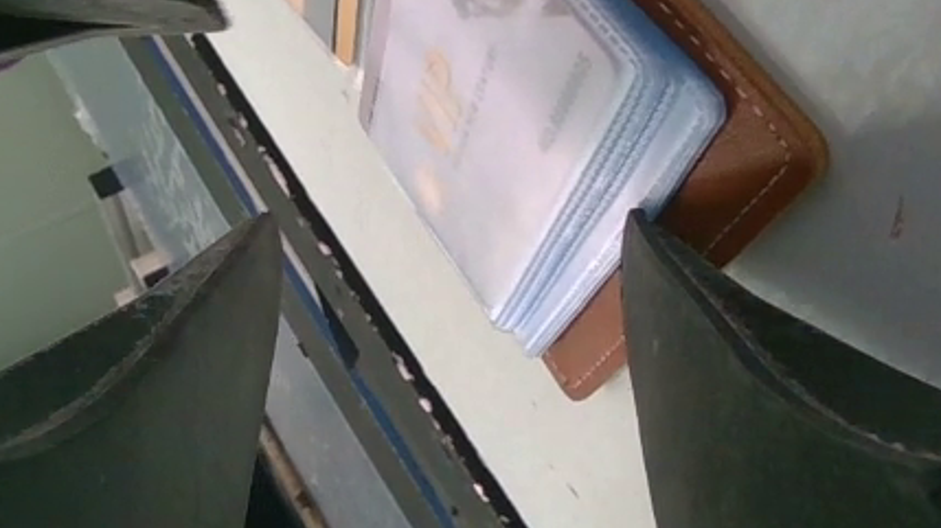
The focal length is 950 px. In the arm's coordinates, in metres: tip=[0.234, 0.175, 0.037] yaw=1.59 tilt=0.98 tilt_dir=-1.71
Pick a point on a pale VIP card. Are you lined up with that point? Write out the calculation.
Pale VIP card: pixel (501, 84)
Going straight down, the gripper lands at: (540, 189)
Offset right in the image ≈ -0.011 m
Offset up in the image ≈ 0.015 m
Image right, in the arm's axes = (cos(yaw), sin(yaw)) = (cos(1.59), sin(1.59)) = (-0.019, 1.000)
Image up, in the arm's axes = (-sin(yaw), cos(yaw)) = (-1.000, -0.019)
Move = offset right × image right + offset up × image up = -0.011 × (-0.019, 1.000) + 0.015 × (-1.000, -0.019) = (-0.015, -0.011) m
Target = tip + move = (0.234, 0.175) + (-0.015, -0.011) = (0.219, 0.164) m
Distance to move = √((-0.015)² + (-0.011)²) = 0.019 m
Lined up (within 0.02 m)? 0.019 < 0.02, so yes
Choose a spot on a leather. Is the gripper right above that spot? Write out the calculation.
Leather: pixel (757, 167)
Going straight down, the gripper lands at: (540, 189)
Offset right in the image ≈ 0.033 m
Offset up in the image ≈ 0.028 m
Image right, in the arm's axes = (cos(yaw), sin(yaw)) = (cos(1.59), sin(1.59)) = (-0.019, 1.000)
Image up, in the arm's axes = (-sin(yaw), cos(yaw)) = (-1.000, -0.019)
Move = offset right × image right + offset up × image up = 0.033 × (-0.019, 1.000) + 0.028 × (-1.000, -0.019) = (-0.029, 0.032) m
Target = tip + move = (0.234, 0.175) + (-0.029, 0.032) = (0.205, 0.207) m
Distance to move = √((-0.029)² + 0.032²) = 0.043 m
Lined up (within 0.02 m)? 0.043 ≥ 0.02, so no
